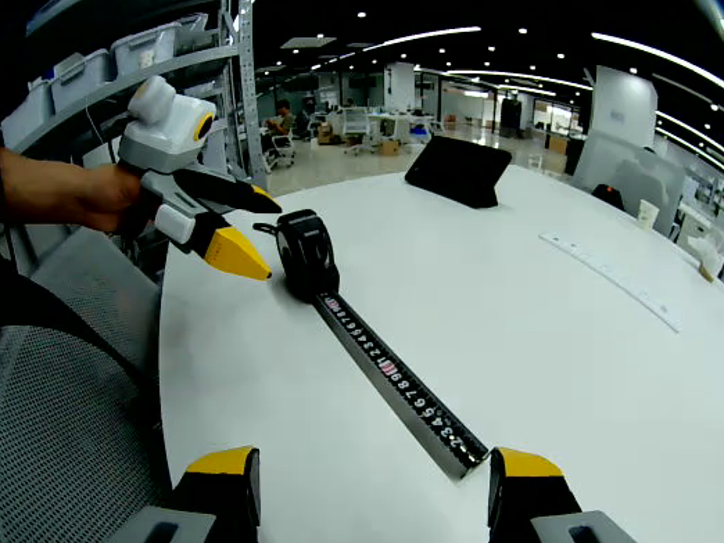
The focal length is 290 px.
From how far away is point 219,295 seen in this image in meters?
0.33

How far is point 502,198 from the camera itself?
1.996ft

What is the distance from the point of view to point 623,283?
0.33 m

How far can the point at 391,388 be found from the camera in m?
0.20

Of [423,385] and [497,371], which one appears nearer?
[423,385]

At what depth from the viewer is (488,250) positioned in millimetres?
399

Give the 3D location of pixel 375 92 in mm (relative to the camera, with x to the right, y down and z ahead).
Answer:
(209, -3514, 4943)

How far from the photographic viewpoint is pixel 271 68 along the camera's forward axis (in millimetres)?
4278

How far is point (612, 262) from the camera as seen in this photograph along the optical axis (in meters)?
0.38

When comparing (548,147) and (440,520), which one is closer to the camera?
(440,520)

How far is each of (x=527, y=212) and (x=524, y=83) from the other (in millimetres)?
5834

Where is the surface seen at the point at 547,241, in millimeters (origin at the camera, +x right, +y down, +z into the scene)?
(315, -60, 432)

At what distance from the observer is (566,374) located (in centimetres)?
20.9

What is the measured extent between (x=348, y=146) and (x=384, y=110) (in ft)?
3.65

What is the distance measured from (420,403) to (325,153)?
4.37 m

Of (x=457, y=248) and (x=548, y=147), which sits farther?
(x=548, y=147)

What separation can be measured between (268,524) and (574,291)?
413mm
